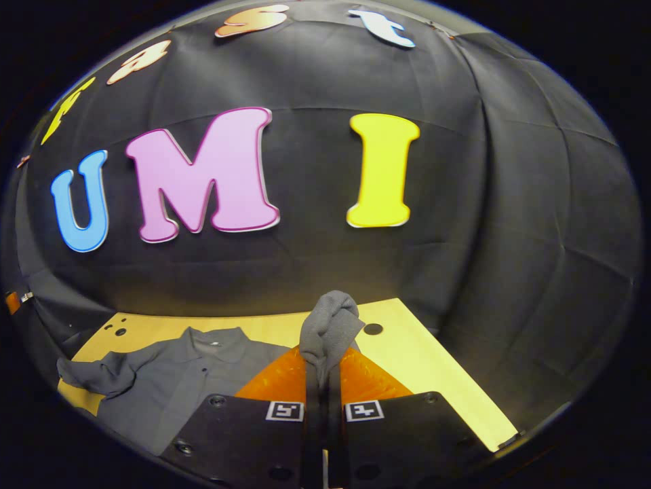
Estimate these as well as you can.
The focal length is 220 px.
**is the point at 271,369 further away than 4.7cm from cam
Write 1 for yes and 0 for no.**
1

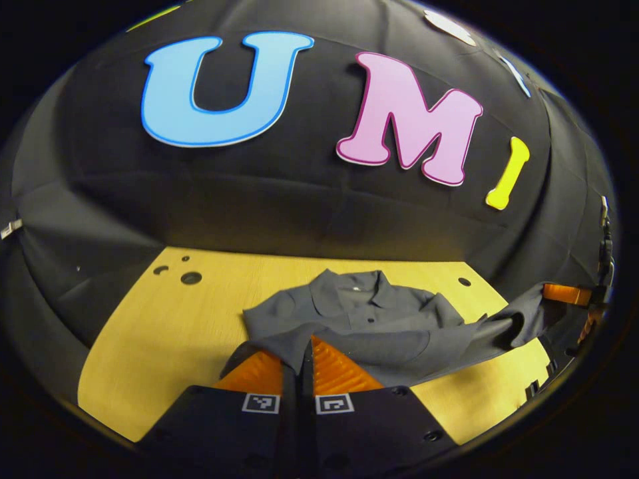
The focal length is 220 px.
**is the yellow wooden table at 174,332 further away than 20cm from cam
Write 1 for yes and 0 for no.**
1

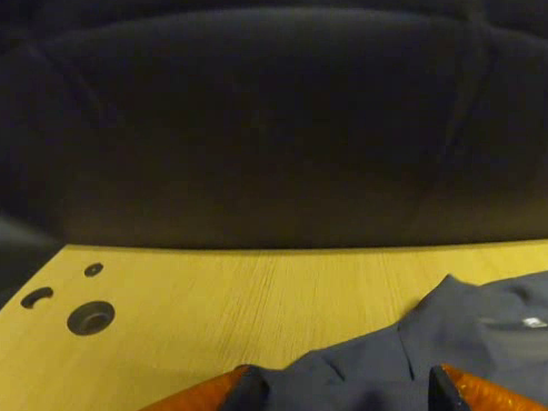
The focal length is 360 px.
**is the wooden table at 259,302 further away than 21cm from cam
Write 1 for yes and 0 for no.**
1

